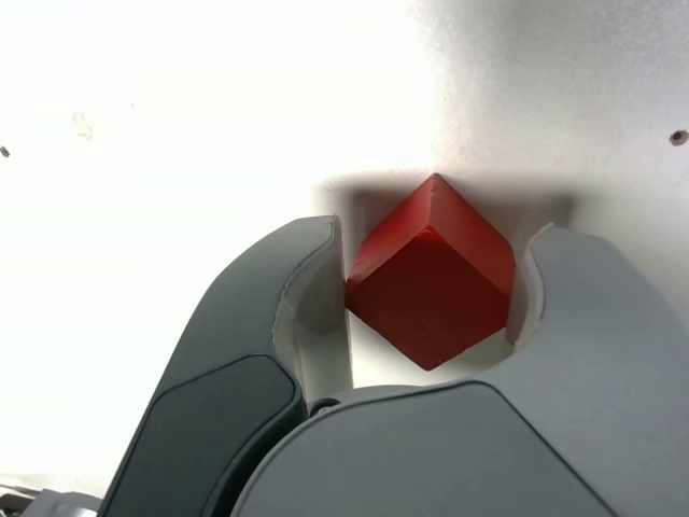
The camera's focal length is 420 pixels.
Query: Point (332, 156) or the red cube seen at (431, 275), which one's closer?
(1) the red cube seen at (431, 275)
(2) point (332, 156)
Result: (1) the red cube seen at (431, 275)
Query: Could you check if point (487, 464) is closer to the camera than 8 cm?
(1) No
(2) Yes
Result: (2) Yes
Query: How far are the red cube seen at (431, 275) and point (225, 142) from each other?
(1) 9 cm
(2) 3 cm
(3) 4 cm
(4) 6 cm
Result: (1) 9 cm
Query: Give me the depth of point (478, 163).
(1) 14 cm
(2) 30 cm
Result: (1) 14 cm
